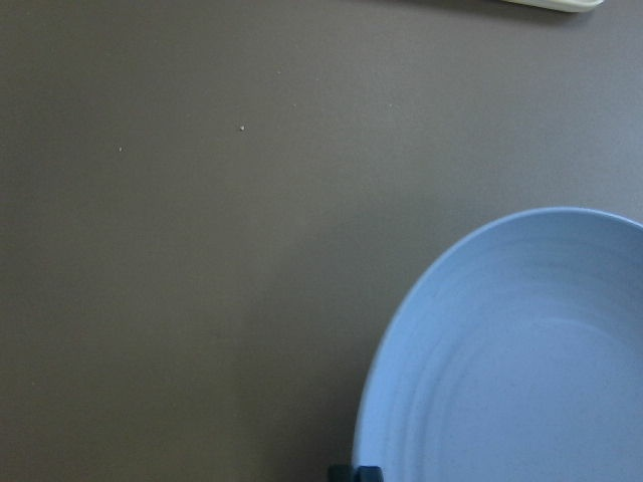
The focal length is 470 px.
1. Taking depth into account, what's the distance between point (464, 141) and point (75, 219), in cm?
Around 23 centimeters
2. Tell me the distance from the viewpoint to point (338, 179). Give it in cm.
Around 27 centimeters
3. Does point (10, 233) lie farther from the camera than point (464, 141)?
No
4. What's the as-the-crow-flies distance from point (466, 454) to point (608, 327), in cm?
Around 10 centimeters
5. Estimate the distance from the camera to point (522, 102). Give it in cm.
Around 31 centimeters
6. Work out how far point (608, 327) is from the camera's viewpoint. Give it in cm.
Around 23 centimeters
